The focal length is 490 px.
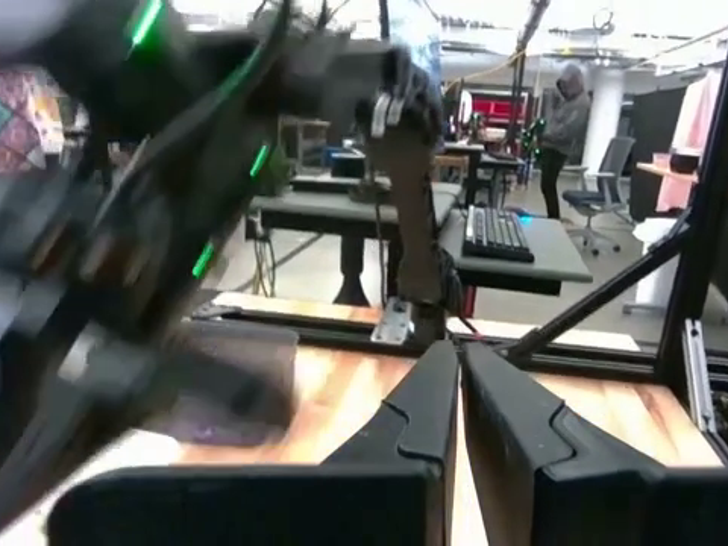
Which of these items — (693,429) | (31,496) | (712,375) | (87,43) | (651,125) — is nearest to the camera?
(87,43)

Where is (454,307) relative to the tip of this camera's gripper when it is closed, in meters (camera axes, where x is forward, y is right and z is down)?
(0.632, 0.117, 0.032)

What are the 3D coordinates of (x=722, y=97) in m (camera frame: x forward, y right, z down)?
(0.553, 0.437, -0.214)

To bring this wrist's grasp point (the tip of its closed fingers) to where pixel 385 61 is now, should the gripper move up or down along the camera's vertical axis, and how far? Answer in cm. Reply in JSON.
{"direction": "up", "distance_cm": 19.6}

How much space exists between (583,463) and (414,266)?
625 millimetres

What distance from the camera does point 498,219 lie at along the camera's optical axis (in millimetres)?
1307

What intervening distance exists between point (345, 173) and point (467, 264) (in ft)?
1.571

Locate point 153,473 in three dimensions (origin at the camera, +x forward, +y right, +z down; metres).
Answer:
(0.037, -0.015, 0.014)

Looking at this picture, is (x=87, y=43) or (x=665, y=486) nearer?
(x=665, y=486)

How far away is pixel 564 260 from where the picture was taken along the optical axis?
3.429 feet

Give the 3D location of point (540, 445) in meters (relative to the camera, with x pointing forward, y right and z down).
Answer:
(0.061, 0.023, 0.022)

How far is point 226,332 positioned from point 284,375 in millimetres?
125

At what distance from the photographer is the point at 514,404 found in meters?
0.073

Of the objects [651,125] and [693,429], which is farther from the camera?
[651,125]

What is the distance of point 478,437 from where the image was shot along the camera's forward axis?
0.086m

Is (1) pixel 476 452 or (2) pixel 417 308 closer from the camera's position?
(1) pixel 476 452

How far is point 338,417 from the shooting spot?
1.943 ft

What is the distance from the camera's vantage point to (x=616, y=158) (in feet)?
14.223

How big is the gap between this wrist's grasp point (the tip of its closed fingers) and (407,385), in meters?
0.030

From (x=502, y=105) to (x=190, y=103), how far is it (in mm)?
4525

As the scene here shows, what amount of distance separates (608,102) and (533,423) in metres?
5.377

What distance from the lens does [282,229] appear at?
1126 mm

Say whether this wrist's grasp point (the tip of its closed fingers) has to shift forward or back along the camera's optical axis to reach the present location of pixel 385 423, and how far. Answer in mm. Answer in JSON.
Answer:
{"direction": "back", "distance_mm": 40}

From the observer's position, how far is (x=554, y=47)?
4556mm

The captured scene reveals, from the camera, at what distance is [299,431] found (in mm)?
567

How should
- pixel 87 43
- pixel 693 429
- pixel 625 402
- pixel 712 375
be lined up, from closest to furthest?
pixel 87 43, pixel 693 429, pixel 625 402, pixel 712 375

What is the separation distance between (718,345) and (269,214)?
9.309 feet
